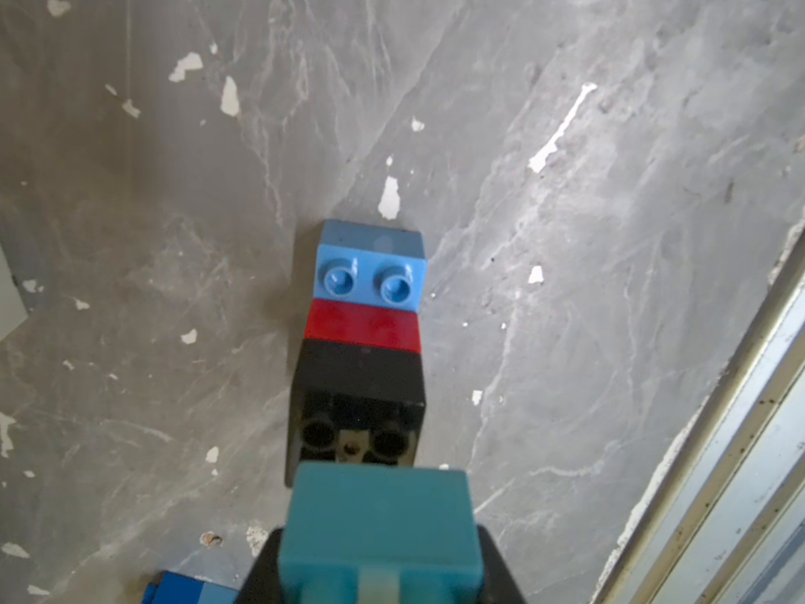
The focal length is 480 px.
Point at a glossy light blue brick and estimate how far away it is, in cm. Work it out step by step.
Location: (369, 260)
Edge pixels: (316, 257), (426, 273)
Size in pixels = √((426 − 316)² + (273 − 257)²) = 111 px
True size ≈ 3.1 cm
Distance from the camera = focal length × true size / size in pixels = 480 × 3.1 / 111 = 13.4 cm
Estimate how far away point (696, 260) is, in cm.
15.3
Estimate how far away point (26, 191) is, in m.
0.149
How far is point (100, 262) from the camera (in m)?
0.159
